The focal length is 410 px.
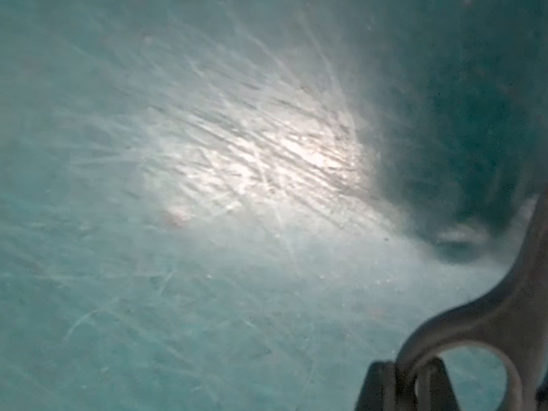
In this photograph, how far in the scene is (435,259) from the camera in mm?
118

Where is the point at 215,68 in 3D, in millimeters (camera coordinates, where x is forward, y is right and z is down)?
(113, -14, -34)

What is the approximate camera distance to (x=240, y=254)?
5.50 inches

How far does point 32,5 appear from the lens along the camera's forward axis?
0.122 m

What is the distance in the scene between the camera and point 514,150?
9.5 centimetres

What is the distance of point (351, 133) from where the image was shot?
0.356ft

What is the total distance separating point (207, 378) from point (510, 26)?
155 mm

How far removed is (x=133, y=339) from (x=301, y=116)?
109mm

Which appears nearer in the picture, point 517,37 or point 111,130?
point 517,37

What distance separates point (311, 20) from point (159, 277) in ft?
0.319

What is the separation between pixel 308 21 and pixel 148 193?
7.2 centimetres

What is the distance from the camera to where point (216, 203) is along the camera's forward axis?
0.436 ft

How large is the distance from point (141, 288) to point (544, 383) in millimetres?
129

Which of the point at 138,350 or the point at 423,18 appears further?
the point at 138,350

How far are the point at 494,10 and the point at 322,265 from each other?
8.5 cm

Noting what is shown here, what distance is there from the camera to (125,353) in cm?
17.9

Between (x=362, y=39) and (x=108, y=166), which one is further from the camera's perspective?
(x=108, y=166)

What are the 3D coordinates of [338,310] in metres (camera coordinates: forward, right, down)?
(0.139, 0.023, 0.033)

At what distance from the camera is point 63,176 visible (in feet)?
0.481

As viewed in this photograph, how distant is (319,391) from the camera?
0.159 metres

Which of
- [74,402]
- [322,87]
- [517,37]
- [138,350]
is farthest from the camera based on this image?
[74,402]

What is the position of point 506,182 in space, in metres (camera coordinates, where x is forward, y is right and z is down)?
(0.099, 0.063, -0.006)

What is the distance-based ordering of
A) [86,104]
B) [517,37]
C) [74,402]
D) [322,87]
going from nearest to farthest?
[517,37], [322,87], [86,104], [74,402]
